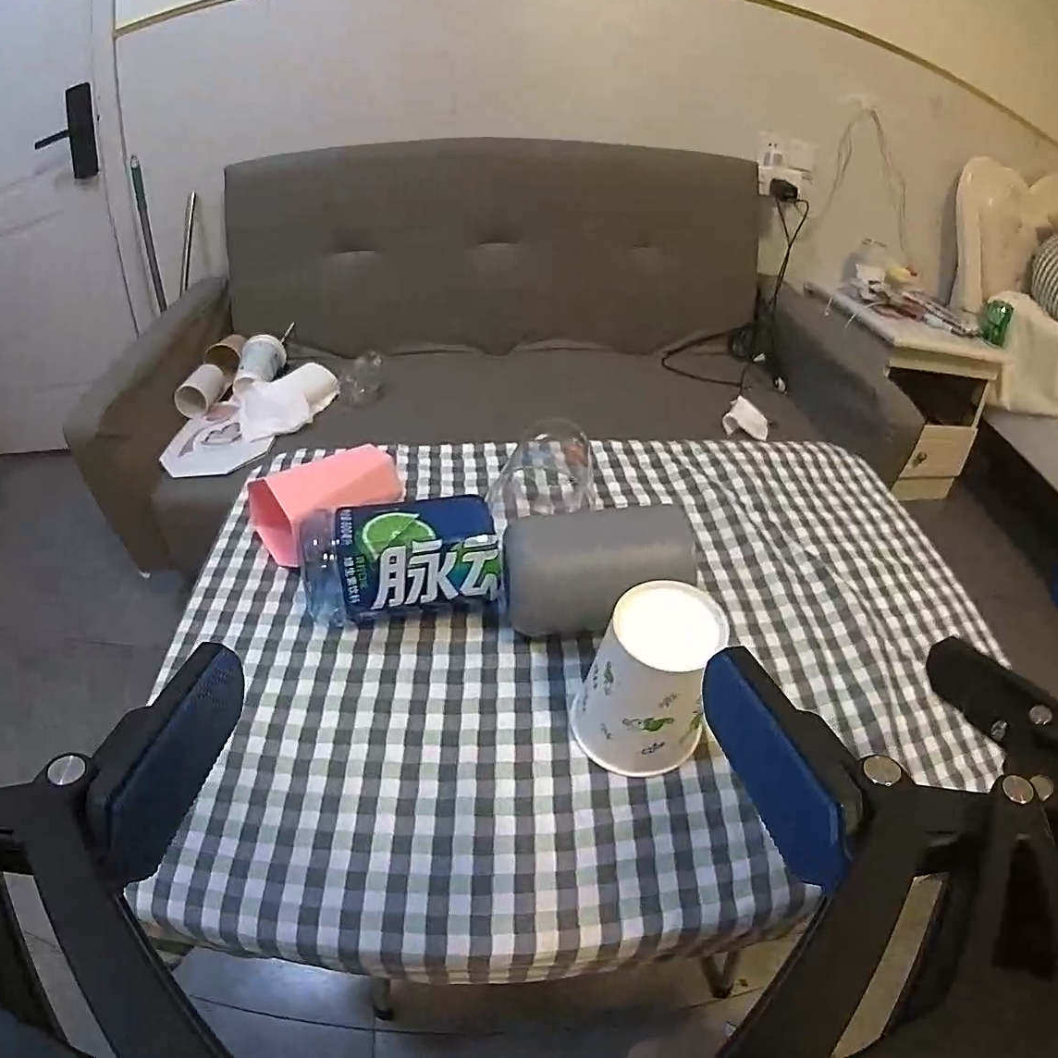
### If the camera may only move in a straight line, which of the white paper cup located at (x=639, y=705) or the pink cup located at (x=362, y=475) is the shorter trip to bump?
The white paper cup

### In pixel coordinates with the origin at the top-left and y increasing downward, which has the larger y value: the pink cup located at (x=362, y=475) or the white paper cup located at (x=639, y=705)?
The white paper cup

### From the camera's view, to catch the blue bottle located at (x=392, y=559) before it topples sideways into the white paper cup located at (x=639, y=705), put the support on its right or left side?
Right

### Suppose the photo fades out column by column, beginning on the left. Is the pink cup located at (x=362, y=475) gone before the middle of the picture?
Yes

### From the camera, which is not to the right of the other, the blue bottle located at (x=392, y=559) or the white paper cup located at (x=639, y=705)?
The blue bottle

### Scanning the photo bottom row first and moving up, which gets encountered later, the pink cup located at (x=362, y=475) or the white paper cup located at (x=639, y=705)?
The pink cup

